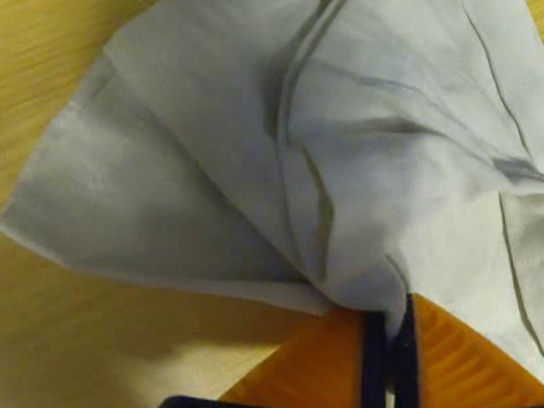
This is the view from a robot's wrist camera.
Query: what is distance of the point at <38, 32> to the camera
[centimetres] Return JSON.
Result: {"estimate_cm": 11.7}
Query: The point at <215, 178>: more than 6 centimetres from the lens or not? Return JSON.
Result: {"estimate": true}
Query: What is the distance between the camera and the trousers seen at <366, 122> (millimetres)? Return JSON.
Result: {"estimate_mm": 136}
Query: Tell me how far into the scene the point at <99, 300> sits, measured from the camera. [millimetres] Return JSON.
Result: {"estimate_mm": 125}
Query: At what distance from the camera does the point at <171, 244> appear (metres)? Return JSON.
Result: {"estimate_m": 0.128}
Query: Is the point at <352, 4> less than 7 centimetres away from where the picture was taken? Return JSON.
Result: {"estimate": false}
